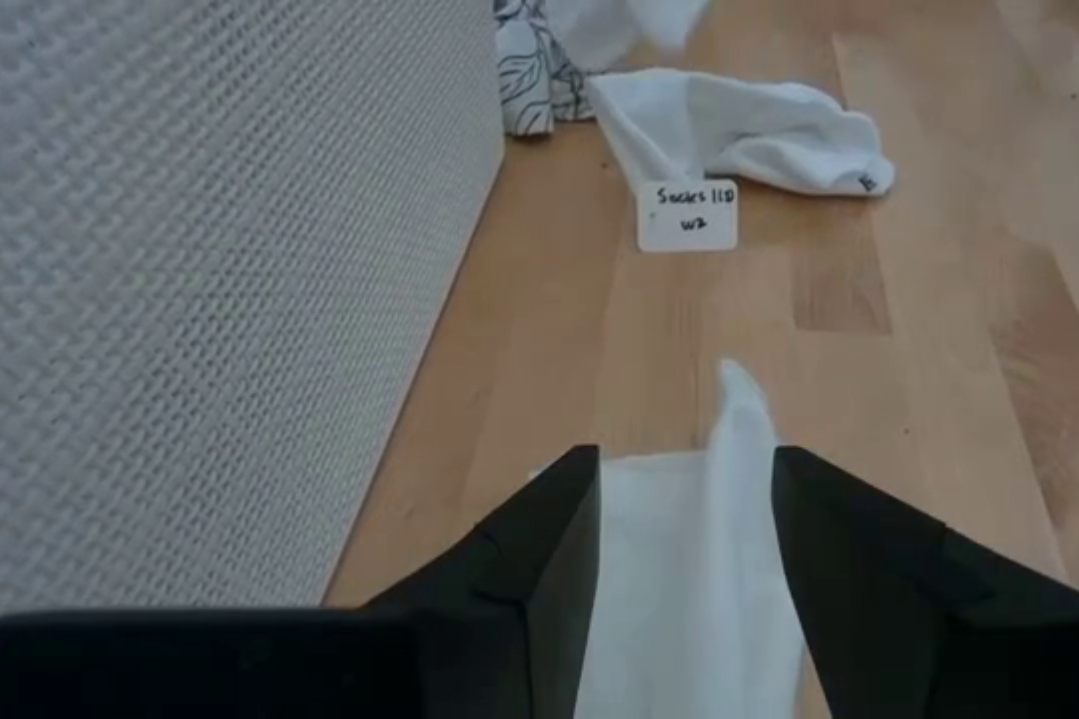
Is the measured width of the paper tag below 5 cm? Answer: Yes
Should the white garment at (686,582) go down or up in the frame in order to reach the paper tag? Answer: Up
From the camera's point of view, does the white garment at (686,582) need to move closer or farther to get to the paper tag? Answer: Farther
